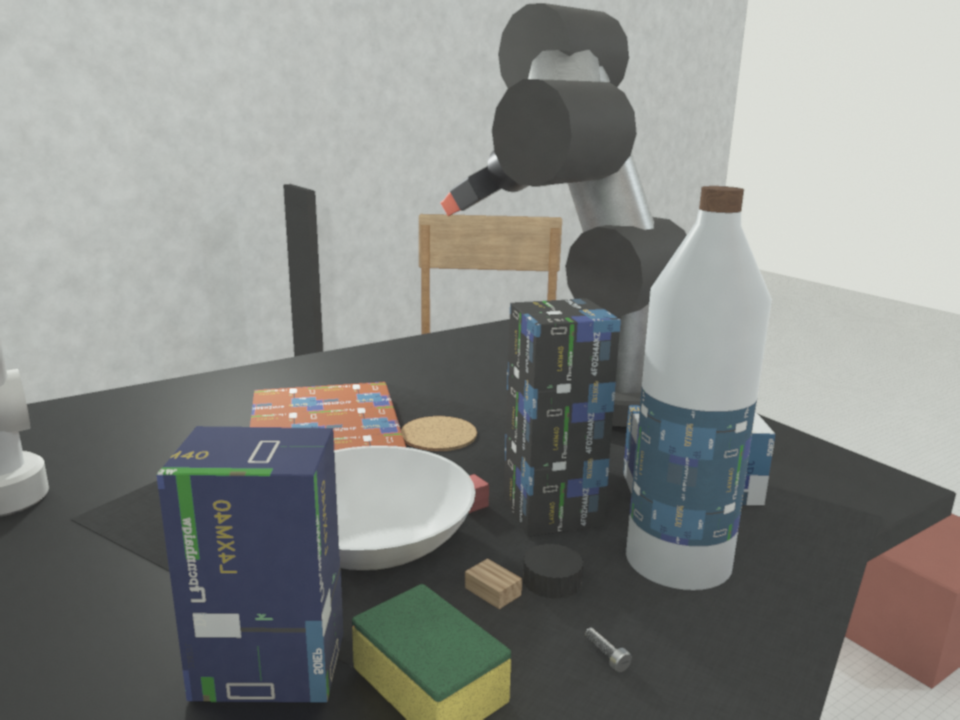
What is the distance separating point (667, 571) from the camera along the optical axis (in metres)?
0.617

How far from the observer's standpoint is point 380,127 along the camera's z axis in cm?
327.9

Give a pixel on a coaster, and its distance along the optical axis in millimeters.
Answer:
(438, 433), 880 millimeters

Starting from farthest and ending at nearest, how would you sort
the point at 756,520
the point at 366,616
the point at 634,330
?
1. the point at 634,330
2. the point at 756,520
3. the point at 366,616

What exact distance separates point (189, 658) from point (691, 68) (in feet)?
15.957

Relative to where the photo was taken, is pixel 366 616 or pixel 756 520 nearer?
pixel 366 616

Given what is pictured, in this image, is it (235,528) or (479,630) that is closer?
(235,528)

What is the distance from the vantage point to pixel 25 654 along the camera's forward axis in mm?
534

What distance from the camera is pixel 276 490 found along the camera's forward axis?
44.5 cm

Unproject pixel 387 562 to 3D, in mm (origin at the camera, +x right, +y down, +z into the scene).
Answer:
(-72, 157, 596)

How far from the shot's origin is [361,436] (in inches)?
32.58

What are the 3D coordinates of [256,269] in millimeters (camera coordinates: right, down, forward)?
(-886, -359, 3052)

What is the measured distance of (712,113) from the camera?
4963 mm

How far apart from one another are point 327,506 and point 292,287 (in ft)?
8.041

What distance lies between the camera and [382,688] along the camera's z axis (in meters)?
0.499

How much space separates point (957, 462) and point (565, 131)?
8.414 ft

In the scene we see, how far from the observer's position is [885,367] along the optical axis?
3.631m

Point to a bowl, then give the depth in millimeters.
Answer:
(396, 504), 721 millimeters

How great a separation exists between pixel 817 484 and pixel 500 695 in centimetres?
45.8
